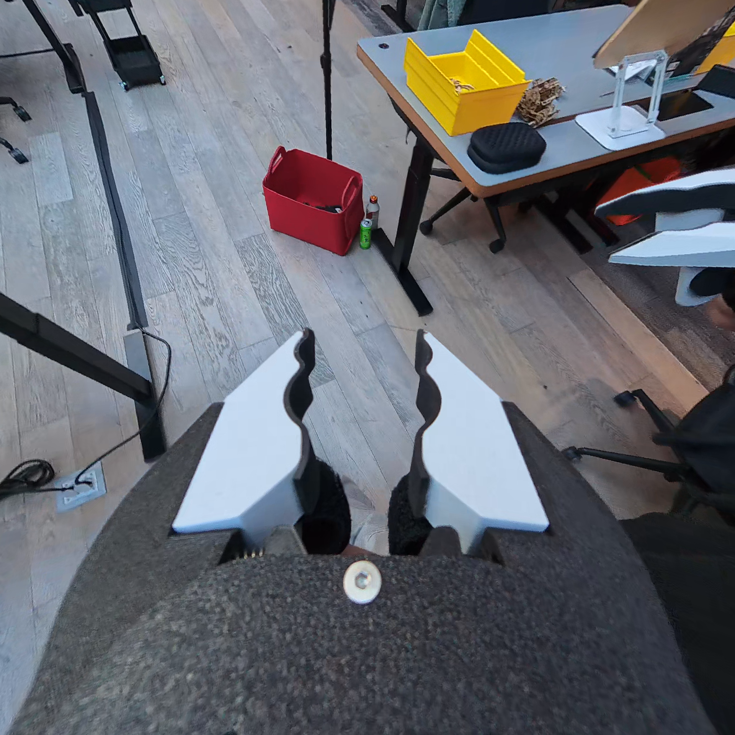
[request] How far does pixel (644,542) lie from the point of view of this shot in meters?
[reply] 0.26
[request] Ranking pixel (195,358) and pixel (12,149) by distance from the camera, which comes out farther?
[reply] pixel (12,149)
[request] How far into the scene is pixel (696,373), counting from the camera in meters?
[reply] 1.44
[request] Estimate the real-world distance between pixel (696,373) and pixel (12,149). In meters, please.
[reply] 3.65
